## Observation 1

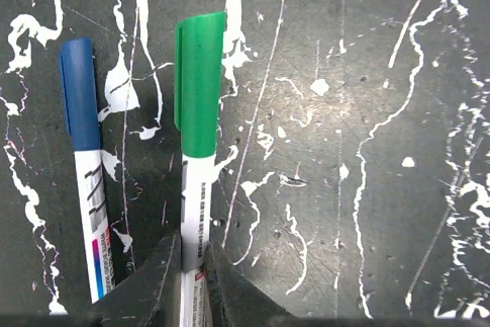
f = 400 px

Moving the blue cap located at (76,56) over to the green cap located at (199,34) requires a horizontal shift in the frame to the right.
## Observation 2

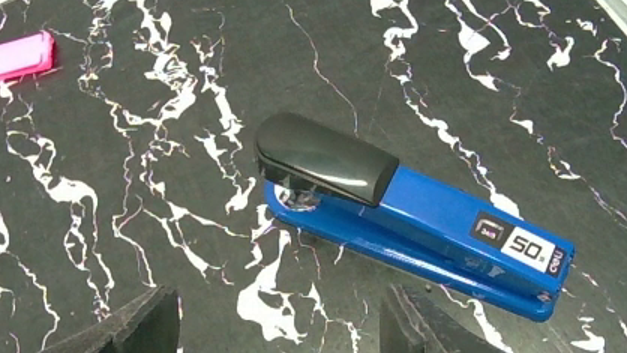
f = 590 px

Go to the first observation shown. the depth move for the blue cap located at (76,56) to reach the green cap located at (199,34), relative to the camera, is closer
